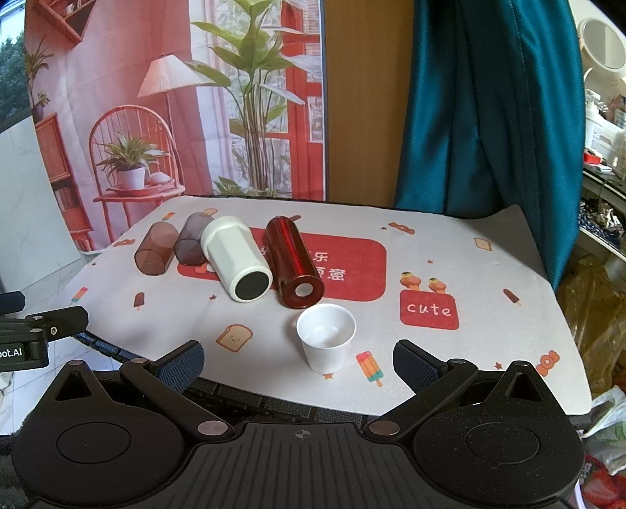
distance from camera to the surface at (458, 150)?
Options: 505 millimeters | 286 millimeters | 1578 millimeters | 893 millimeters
505 millimeters
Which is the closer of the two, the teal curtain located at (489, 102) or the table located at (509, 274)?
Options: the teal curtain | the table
the teal curtain
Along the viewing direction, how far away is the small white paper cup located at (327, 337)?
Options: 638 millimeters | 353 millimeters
353 millimeters
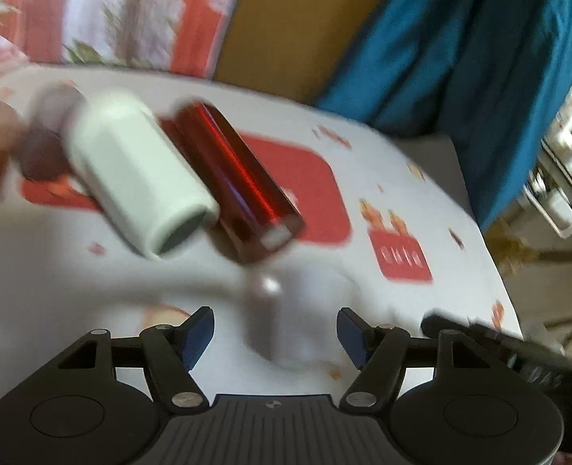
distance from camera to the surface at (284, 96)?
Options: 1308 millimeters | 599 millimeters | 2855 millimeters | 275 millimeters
599 millimeters
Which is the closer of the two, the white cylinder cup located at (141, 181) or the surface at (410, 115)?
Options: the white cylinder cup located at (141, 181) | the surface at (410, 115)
the white cylinder cup located at (141, 181)
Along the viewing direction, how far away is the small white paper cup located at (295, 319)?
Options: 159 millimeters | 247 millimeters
247 millimeters
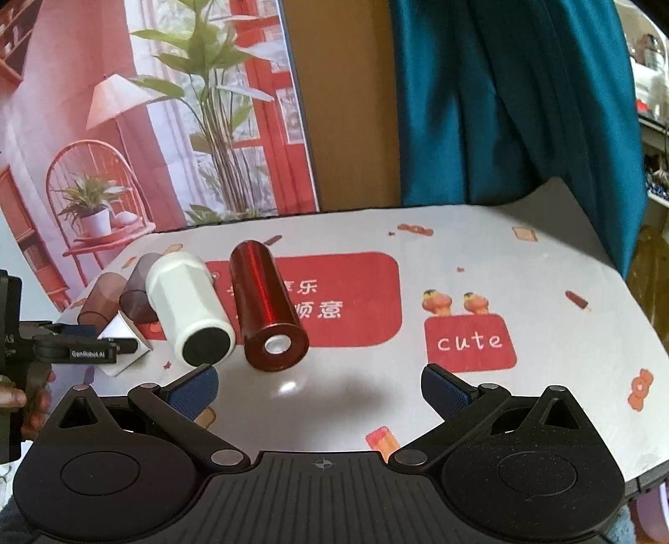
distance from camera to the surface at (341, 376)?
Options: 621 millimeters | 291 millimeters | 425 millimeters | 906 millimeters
291 millimeters
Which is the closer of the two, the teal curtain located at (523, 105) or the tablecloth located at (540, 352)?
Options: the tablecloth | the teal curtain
the tablecloth
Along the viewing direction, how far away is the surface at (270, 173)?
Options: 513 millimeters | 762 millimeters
762 millimeters
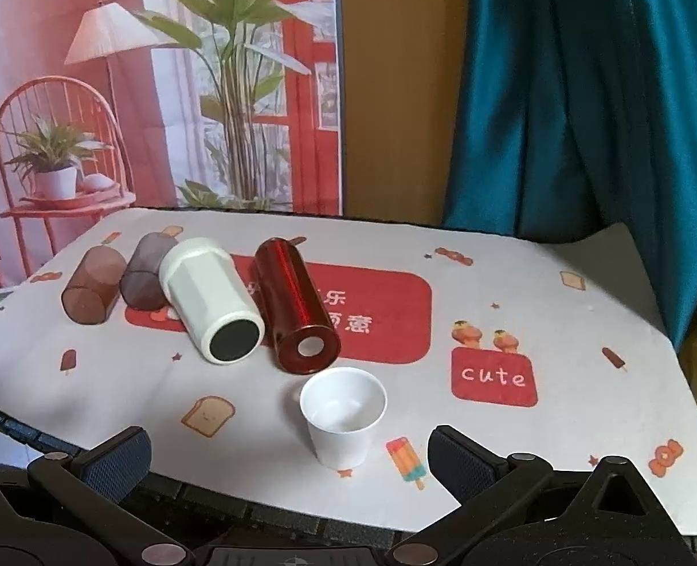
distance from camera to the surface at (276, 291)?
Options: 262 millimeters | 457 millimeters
457 millimeters
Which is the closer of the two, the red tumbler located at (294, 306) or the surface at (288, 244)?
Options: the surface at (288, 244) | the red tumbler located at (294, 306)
the red tumbler located at (294, 306)
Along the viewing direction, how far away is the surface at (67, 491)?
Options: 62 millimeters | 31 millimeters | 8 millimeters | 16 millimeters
62 millimeters
